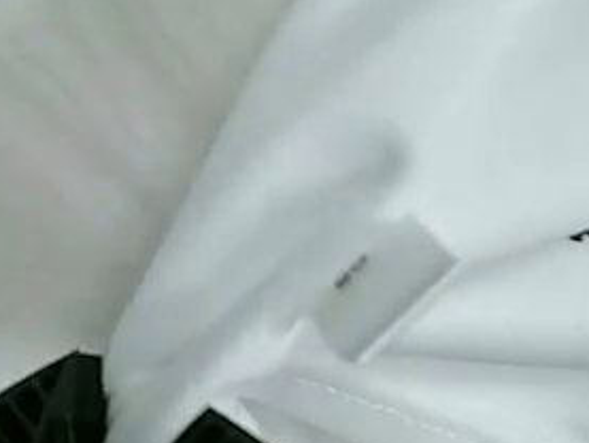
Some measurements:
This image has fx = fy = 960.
Q: Please report the distance between the lens and the spot at pixel column 162, row 312.
A: approx. 0.141 meters
Q: What depth does the camera see the spot at pixel column 52, row 64 at?
A: approx. 0.159 meters
Q: Depth ordering question: the spot at pixel column 556, row 275 in front of the spot at pixel column 181, row 335 relative to the camera?
A: no
Q: Guess how far the spot at pixel column 515, row 373 is from the lens.
A: approx. 0.172 meters
Q: Distance from the spot at pixel column 41, row 35 to the spot at pixel column 243, row 175?
A: approx. 0.046 meters
